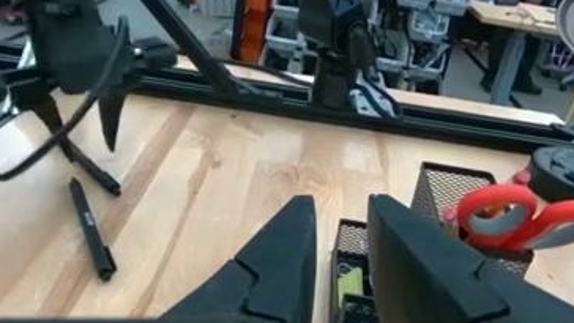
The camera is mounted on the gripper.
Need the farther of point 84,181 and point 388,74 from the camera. point 388,74
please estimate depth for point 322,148 59.4 centimetres
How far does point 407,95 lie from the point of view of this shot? 77.8 centimetres
